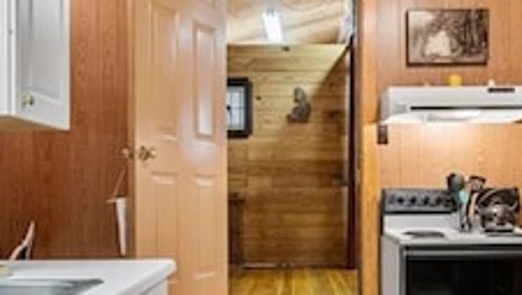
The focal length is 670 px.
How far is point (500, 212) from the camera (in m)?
3.637
